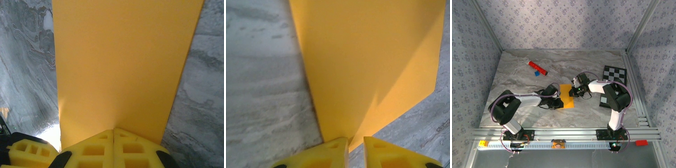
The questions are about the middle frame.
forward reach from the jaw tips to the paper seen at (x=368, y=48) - 1.2 cm
